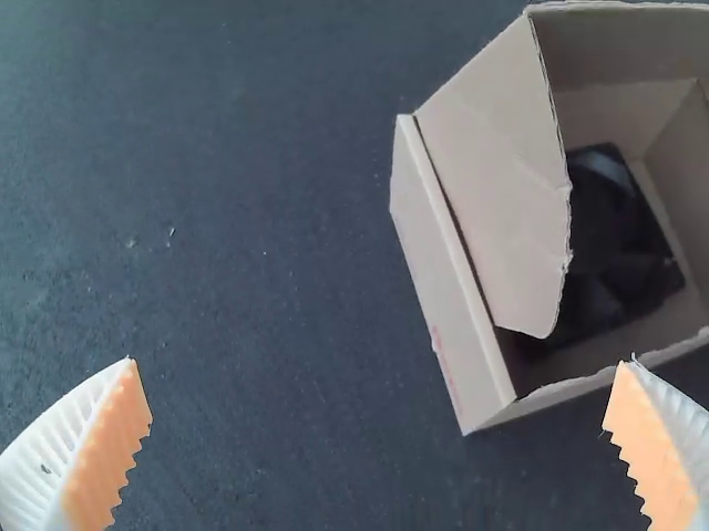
Distance of the point at 541,477 from the lens?
A: 0.284 m
B: 0.165 m
C: 0.056 m
D: 0.096 m
-> A
Distance of the point at 598,62 from the lens?
A: 0.236 m
B: 0.161 m
C: 0.110 m
-> A
Distance of the point at 80,378 from the lens?
A: 0.080 m
B: 0.152 m
C: 0.291 m
-> C
